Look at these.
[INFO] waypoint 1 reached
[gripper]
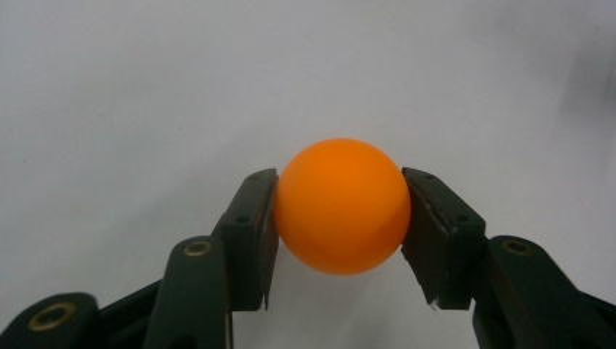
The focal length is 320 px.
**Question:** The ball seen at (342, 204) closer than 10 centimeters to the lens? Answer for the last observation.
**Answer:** yes

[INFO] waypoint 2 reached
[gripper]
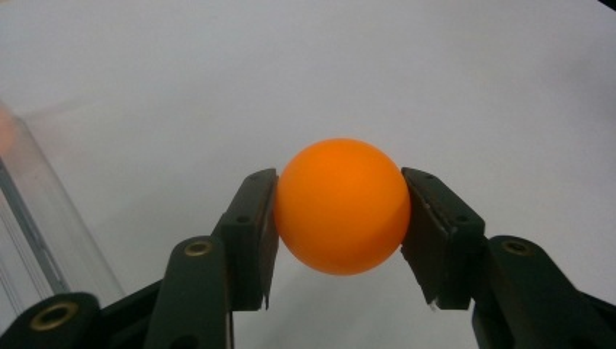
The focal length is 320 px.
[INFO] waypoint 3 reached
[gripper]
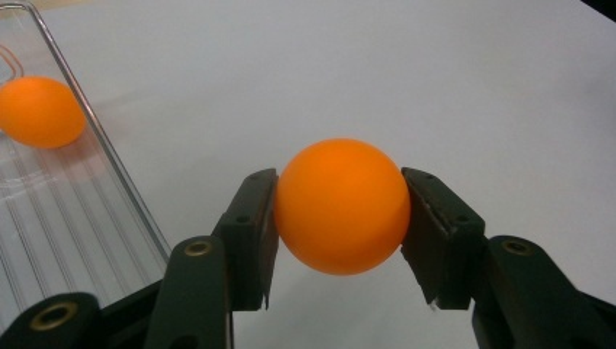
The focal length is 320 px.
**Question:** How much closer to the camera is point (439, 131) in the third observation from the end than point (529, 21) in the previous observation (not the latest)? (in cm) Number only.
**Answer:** 15.7

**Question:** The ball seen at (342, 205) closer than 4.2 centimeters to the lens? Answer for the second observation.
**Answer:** no

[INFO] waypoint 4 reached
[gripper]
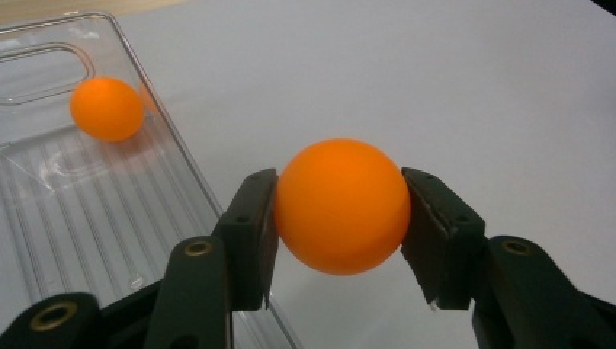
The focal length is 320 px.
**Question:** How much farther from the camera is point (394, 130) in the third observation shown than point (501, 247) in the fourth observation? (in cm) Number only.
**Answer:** 19.0

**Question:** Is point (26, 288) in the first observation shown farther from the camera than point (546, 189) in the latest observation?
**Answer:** no

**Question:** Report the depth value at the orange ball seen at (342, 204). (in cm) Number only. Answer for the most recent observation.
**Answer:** 6.8

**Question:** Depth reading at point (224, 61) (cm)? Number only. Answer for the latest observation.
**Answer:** 27.0

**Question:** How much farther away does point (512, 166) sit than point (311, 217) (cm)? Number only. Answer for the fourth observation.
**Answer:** 19.4

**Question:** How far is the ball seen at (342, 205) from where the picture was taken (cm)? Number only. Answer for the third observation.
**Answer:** 6.8

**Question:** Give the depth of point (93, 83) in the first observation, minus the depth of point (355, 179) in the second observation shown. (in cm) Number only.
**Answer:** 8.3

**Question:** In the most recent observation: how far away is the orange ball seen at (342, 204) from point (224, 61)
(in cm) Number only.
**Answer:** 24.0

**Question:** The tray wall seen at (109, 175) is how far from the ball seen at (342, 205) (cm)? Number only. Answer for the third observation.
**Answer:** 18.0

